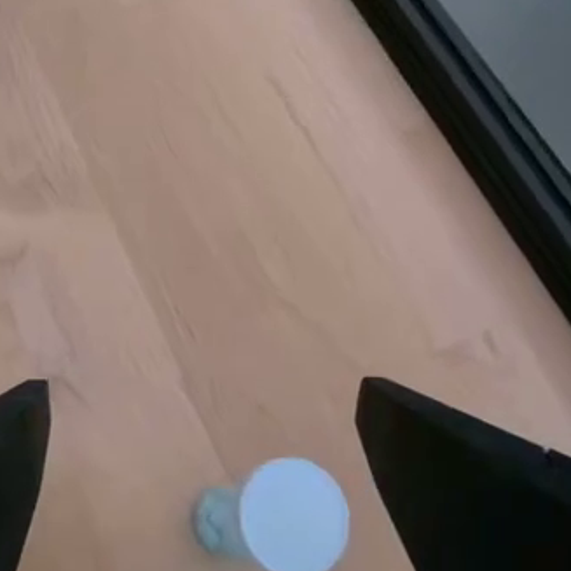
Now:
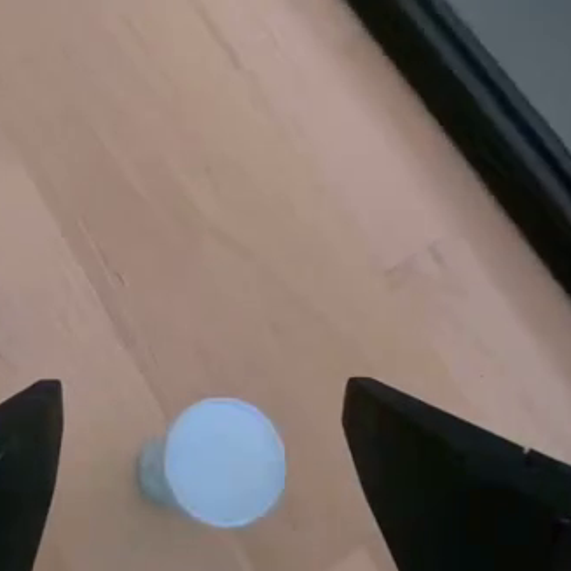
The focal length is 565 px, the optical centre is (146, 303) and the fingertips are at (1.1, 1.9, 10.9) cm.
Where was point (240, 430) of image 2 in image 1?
[312, 489]
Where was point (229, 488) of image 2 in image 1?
[298, 541]
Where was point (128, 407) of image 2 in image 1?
[190, 456]
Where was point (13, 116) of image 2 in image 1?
[105, 174]
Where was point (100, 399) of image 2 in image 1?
[165, 446]
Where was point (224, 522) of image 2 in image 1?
out of view
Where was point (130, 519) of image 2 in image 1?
[184, 565]
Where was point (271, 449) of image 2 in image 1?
[338, 509]
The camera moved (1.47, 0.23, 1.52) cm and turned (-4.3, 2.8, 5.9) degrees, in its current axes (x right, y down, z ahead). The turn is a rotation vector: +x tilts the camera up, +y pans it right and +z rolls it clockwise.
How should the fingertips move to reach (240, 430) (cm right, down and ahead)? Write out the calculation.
Match in image 1: (312, 489)
Lens distortion: small
With the camera's turn undone = (312, 489) rotated by (4.3, -2.8, -5.9) degrees = (295, 425)
Disparity in x = 295 − 240 = 55 px
Pixels from centre = 295 − 146 = 149 px
Depth = (focal length × move right − pixels from centre × move ahead) ÷ disparity = (565 × 1.47 − 149 × 1.52) ÷ 55 = (830.55 − 226.48) ÷ 55 = 604.07 ÷ 55 = 11.0 cm
Right of the camera = (x − centre x) × depth ÷ focal length = (240 − 146) × 11.0 ÷ 565 = 1.8 cm
Down from the camera = (y − centre y) × depth ÷ focal length = (430 − 303) × 11.0 ÷ 565 = 2.5 cm
Offset = (right, down, depth) − fingertips = (1.8, 2.5, 11.0) − (1.1, 1.9, 10.9) = (0.7, 0.6, 0.1) cm
Between the fingers? yes
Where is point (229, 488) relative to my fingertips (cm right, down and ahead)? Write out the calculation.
Match in image 1: (298, 541)
Lens distortion: small
With the camera's turn undone = (298, 541) rotated by (4.3, -2.8, -5.9) degrees = (286, 475)
Disparity in x = 286 − 229 = 57 px
Pixels from centre = 286 − 146 = 140 px
Depth = (focal length × move right − pixels from centre × move ahead) ÷ disparity = (565 × 1.47 − 140 × 1.52) ÷ 57 = (830.55 − 212.8) ÷ 57 = 617.75 ÷ 57 = 10.8 cm
Right of the camera = (x − centre x) × depth ÷ focal length = (229 − 146) × 10.8 ÷ 565 = 1.6 cm
Down from the camera = (y − centre y) × depth ÷ focal length = (488 − 303) × 10.8 ÷ 565 = 3.5 cm
Offset = (right, down, depth) − fingertips = (1.6, 3.5, 10.8) − (1.1, 1.9, 10.9) = (0.5, 1.6, -0.1) cm
Between the fingers? maybe
